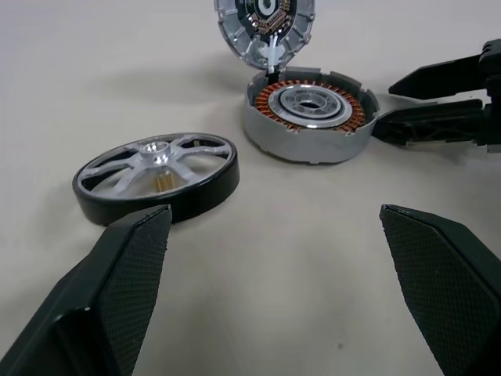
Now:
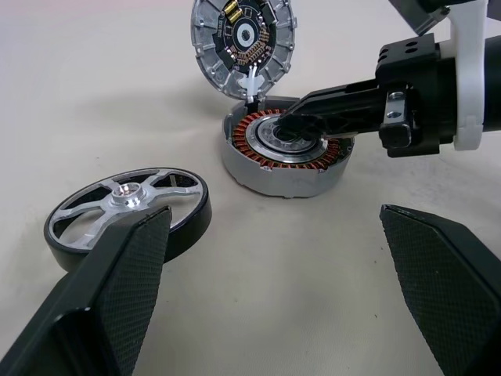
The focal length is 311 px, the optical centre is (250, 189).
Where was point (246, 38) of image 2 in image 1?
[268, 6]
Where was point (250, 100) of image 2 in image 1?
[271, 70]
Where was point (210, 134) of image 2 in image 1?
[232, 106]
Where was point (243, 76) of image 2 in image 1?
[264, 45]
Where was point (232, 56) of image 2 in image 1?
[254, 24]
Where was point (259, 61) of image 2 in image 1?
[279, 31]
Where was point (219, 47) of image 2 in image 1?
[241, 14]
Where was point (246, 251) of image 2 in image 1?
[275, 211]
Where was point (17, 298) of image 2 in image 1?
[46, 254]
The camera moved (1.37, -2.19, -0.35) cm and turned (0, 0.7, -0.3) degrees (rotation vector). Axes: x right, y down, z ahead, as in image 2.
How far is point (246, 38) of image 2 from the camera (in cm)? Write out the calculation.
In image 1: (268, 6)
Lens distortion: small
Corrected for the turn = (268, 6) rotated by (0, -0.7, 0.3) degrees = (265, 6)
Shift in y = 6 - 38 = -32 px
Pixels from centre = 6 - 189 = -183 px
Depth = (focal length * move down - pixels from centre * move ahead) / shift = (311 * (-2.19) - (-183) * (-0.35)) / (-32) = (-681.09 - 64.05) / (-32) = -745.14 / (-32) = 23.3 cm
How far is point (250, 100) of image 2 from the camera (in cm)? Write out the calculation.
In image 1: (271, 70)
Lens distortion: small
Corrected for the turn = (271, 70) rotated by (0, -0.7, 0.3) degrees = (268, 70)
Shift in y = 70 - 100 = -30 px
Pixels from centre = 70 - 189 = -119 px
Depth = (focal length * move down - pixels from centre * move ahead) / shift = (311 * (-2.19) - (-119) * (-0.35)) / (-30) = (-681.09 - 41.65) / (-30) = -722.74 / (-30) = 24.1 cm
